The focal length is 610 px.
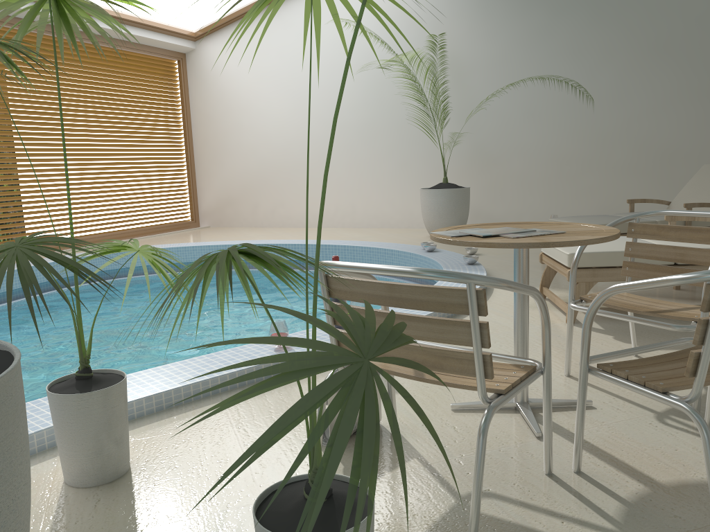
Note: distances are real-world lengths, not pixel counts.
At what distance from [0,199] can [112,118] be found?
2.32m

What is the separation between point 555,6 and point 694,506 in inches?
302

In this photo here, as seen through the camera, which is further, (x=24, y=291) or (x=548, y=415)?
(x=548, y=415)

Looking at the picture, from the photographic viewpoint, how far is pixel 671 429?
2.23 m

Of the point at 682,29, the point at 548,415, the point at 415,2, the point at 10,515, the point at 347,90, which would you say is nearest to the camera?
the point at 10,515

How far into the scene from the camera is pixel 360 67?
9299 millimetres

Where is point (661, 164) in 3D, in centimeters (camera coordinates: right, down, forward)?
(389, -129, 782)

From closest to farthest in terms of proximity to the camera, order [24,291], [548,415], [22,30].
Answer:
1. [24,291]
2. [548,415]
3. [22,30]

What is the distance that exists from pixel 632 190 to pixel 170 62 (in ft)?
25.2

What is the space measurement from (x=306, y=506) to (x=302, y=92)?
9.53m

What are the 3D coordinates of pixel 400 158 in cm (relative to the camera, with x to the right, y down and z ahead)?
(68, -162, 927)

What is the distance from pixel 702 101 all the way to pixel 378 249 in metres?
4.44

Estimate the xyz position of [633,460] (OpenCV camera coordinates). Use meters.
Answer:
(0.91, 0.64, 2.02)

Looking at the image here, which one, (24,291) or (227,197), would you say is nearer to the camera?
(24,291)

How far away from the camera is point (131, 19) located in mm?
9018

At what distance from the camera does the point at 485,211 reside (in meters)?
8.86

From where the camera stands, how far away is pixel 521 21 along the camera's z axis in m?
8.24

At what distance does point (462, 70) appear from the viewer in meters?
8.66

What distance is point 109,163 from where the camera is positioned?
31.1 feet

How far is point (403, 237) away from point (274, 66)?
3814mm

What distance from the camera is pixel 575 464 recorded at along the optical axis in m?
1.95

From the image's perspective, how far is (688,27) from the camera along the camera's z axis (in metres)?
7.45

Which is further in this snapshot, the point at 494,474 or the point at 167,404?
the point at 167,404
